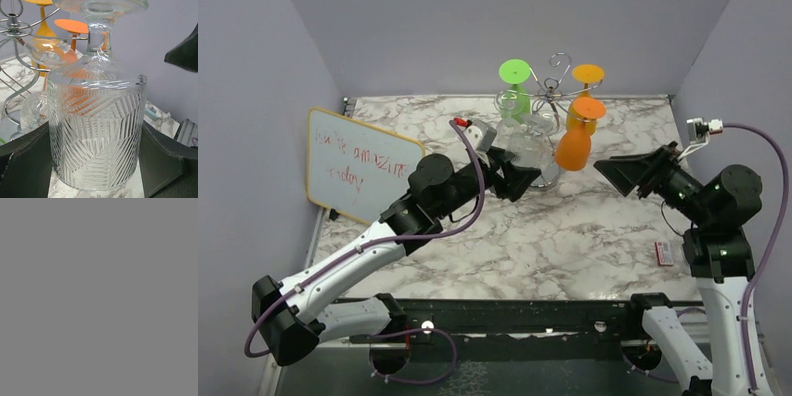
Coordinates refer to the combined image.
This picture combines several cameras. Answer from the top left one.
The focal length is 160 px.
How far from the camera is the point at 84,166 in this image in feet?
0.327

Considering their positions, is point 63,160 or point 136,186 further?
point 136,186

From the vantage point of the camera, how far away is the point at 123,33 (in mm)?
713

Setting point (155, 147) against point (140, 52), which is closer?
point (155, 147)

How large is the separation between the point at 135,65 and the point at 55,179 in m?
0.568

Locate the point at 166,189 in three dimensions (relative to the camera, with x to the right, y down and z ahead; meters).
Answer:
(0.032, 0.042, 0.073)

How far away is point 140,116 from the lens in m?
0.102

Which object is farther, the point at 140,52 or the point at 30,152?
the point at 140,52

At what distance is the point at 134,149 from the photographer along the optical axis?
10.8 centimetres

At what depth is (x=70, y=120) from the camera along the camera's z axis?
3.61 inches

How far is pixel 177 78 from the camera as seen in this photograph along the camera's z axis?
0.669m

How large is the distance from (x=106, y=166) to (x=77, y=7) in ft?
0.305

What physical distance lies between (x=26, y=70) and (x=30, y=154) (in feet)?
2.134

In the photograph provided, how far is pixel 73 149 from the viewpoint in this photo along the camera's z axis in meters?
0.097

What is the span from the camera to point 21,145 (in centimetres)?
8.6

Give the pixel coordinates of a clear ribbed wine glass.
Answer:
(97, 132)

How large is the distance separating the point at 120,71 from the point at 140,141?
0.058m

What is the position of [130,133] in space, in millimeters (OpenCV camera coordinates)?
(19, 22, 99)

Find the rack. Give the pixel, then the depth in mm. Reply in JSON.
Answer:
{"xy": [11, 29], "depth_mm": 260}
